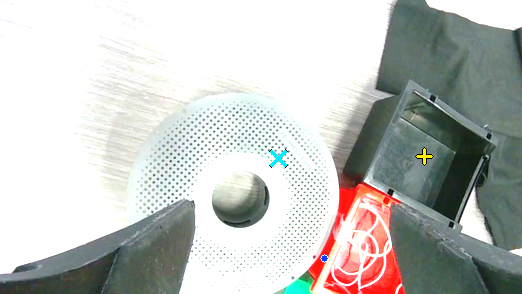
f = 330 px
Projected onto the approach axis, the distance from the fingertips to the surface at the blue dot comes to 6.5 centimetres.
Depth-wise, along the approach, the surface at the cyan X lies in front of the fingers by 13.2 centimetres.
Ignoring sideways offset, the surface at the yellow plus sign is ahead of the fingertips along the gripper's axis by 21.6 centimetres.
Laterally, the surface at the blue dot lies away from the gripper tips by 3.1 centimetres to the right.
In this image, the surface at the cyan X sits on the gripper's left.
